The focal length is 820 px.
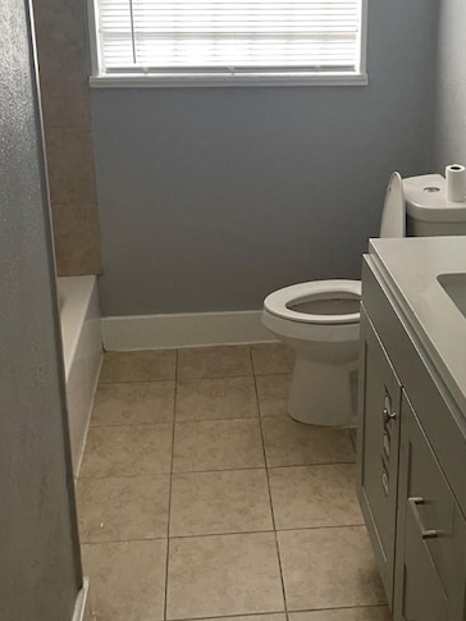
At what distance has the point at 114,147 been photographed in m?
3.29

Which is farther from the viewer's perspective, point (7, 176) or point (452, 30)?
point (452, 30)

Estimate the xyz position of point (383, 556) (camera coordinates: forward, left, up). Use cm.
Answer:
(203, -37, -59)

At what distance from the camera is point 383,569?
2051mm

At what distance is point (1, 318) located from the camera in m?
1.36

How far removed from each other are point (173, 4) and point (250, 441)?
169 centimetres

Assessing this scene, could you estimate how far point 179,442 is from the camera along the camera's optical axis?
9.68ft

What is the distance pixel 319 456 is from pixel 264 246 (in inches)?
40.0

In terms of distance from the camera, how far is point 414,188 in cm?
282

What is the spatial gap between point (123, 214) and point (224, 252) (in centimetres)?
45

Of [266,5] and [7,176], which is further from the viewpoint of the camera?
[266,5]

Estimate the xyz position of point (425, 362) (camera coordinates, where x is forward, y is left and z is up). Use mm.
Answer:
(1580, -374, -101)

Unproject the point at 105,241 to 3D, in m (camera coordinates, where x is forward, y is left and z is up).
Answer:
(3.44, 0.53, 0.29)

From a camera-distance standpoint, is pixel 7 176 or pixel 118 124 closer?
pixel 7 176

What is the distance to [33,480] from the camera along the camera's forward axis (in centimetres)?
159

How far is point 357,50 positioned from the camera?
3.20m

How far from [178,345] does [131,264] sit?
0.42 metres

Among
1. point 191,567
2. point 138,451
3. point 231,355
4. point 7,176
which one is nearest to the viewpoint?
point 7,176

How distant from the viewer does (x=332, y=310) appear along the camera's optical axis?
10.1 ft

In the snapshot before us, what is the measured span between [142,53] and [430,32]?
1.16m

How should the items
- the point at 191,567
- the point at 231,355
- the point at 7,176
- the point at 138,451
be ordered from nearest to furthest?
the point at 7,176, the point at 191,567, the point at 138,451, the point at 231,355

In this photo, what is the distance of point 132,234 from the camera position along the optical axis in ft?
11.3

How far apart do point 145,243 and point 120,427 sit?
80 centimetres
